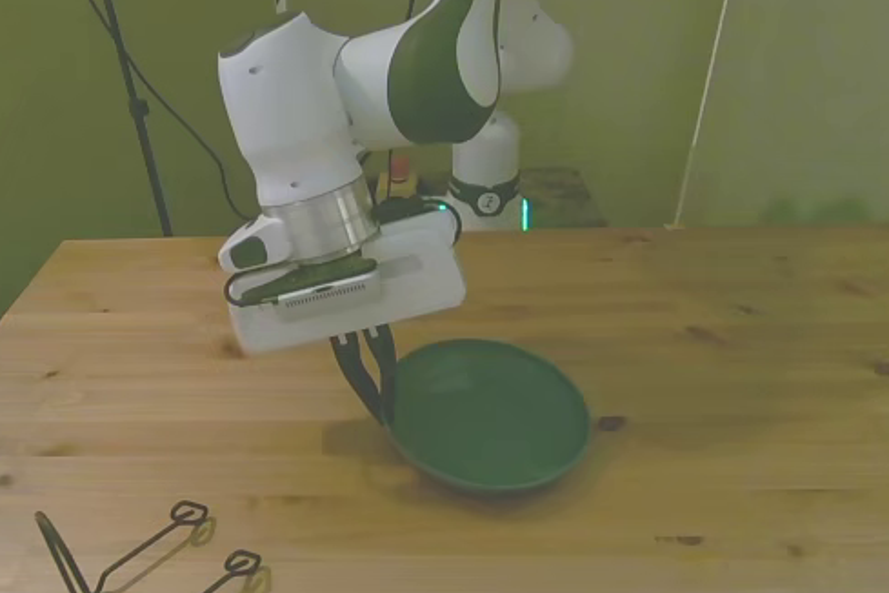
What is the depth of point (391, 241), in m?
0.563
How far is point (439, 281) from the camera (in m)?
0.572
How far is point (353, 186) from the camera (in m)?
0.543
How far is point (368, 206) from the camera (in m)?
0.559
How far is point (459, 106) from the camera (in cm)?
51.7
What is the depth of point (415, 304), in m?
0.581
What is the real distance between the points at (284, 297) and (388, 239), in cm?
10.2
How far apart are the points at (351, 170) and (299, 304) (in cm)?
12.3
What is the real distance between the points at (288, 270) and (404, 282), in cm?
9.5
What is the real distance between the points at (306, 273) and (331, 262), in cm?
2.6
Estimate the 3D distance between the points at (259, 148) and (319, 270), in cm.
10.7
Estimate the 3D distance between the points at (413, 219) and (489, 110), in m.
0.103
